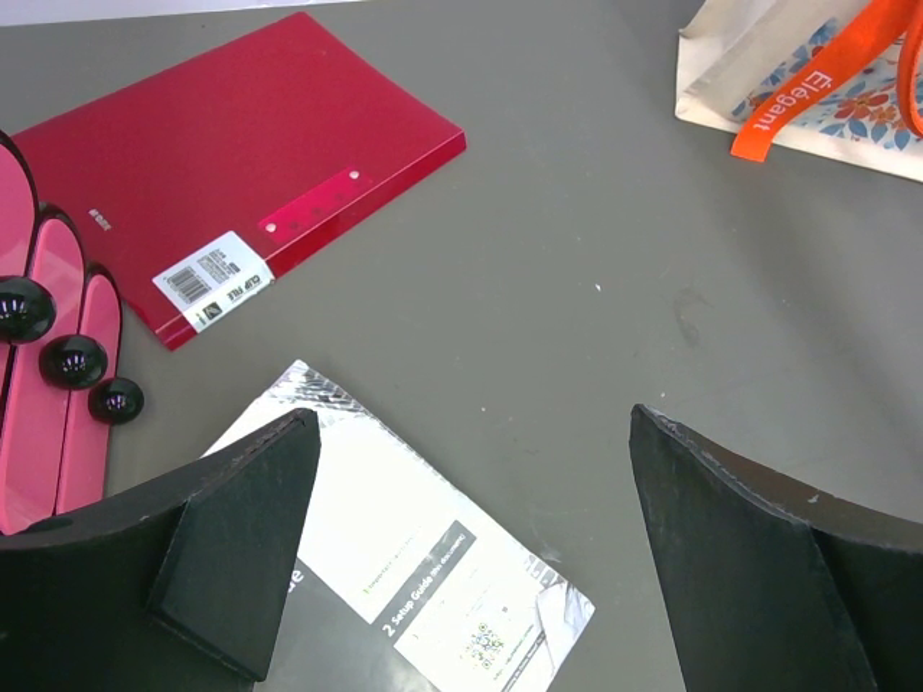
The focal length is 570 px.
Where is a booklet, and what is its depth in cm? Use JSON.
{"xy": [434, 575], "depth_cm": 35.6}
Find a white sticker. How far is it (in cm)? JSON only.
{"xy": [219, 277], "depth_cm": 42.0}
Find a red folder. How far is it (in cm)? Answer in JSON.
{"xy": [206, 176], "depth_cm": 46.5}
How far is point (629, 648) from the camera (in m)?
0.367
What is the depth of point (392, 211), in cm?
49.1
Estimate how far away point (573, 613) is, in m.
0.348
